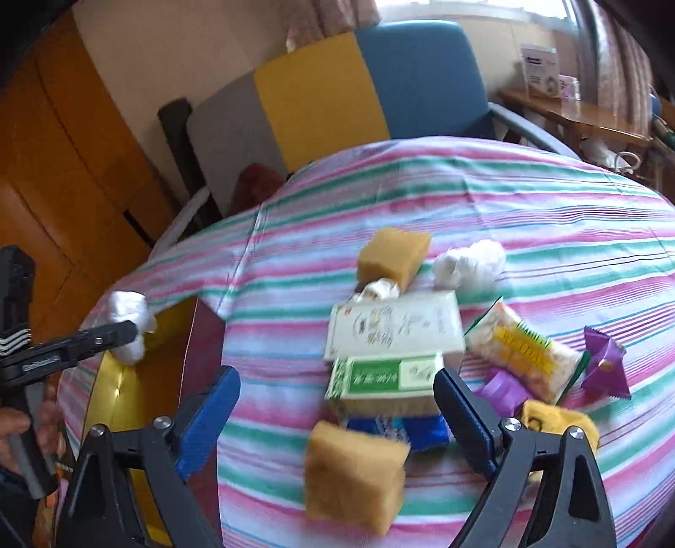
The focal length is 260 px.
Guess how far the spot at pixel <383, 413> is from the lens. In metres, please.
about 0.15 metres
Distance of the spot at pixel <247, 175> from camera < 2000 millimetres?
yep
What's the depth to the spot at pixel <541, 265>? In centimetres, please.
about 21 centimetres
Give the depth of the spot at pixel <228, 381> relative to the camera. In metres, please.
about 0.10 metres
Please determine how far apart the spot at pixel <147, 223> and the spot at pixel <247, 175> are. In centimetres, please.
about 70 centimetres
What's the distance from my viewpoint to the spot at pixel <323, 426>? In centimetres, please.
about 14 centimetres
